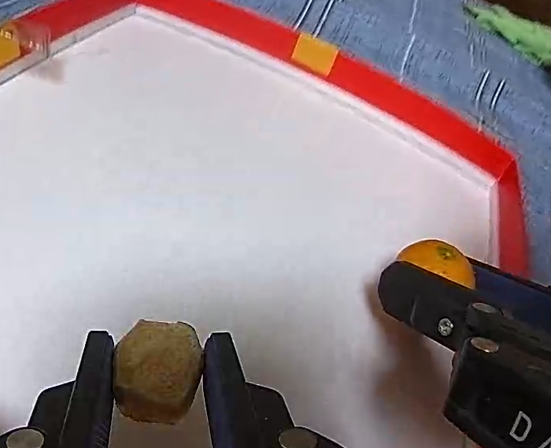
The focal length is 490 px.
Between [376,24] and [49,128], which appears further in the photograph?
[376,24]

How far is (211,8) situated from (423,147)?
0.489 feet

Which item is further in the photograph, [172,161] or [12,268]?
[172,161]

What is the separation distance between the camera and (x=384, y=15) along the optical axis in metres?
0.426

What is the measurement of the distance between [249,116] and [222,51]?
66 mm

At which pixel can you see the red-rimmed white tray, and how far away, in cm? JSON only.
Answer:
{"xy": [227, 17], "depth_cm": 27.1}

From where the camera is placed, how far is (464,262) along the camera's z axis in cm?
16.6

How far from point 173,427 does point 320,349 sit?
0.188ft

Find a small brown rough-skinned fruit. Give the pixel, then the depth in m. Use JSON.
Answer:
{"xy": [154, 380], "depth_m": 0.104}

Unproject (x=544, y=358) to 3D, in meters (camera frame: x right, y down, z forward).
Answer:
(0.059, 0.027, 0.089)

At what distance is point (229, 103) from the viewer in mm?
240

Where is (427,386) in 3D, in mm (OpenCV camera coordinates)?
(58, 58, 166)

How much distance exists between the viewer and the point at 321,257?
0.622ft

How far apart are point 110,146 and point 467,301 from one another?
14.9cm

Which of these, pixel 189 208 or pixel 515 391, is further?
pixel 189 208

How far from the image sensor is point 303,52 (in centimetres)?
27.0

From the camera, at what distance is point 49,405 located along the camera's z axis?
0.083m

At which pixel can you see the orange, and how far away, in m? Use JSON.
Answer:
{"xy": [438, 259], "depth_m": 0.165}

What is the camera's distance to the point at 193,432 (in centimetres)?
12.7

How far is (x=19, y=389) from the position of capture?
11.6cm
